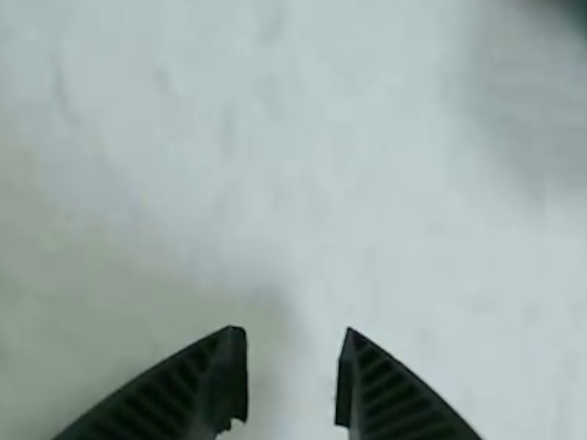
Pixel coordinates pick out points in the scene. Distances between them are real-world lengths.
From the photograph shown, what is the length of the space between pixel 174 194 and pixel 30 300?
1.49 inches

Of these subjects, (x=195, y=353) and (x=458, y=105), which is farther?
(x=458, y=105)

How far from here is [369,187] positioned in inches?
5.82

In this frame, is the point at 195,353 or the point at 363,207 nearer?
the point at 195,353

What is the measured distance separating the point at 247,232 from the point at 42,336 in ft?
0.160

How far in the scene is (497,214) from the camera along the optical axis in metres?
0.150

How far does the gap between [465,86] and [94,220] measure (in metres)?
0.090

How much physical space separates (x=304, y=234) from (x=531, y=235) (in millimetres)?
53

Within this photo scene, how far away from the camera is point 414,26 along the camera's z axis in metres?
0.155

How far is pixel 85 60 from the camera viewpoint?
14.5 cm

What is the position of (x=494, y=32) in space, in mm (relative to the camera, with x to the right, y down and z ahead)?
(47, -44, 157)

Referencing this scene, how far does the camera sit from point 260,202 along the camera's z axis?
0.474ft

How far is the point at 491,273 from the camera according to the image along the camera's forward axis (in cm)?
14.8

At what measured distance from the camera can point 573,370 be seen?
0.482 ft

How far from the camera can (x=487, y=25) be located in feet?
0.514

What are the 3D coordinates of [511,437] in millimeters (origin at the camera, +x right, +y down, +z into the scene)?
(49, 49, 143)

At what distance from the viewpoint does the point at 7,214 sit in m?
0.138

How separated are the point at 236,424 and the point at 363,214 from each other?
0.054 meters

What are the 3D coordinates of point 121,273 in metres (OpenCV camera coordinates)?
(-0.037, 0.011, 0.139)

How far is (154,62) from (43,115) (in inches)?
1.05
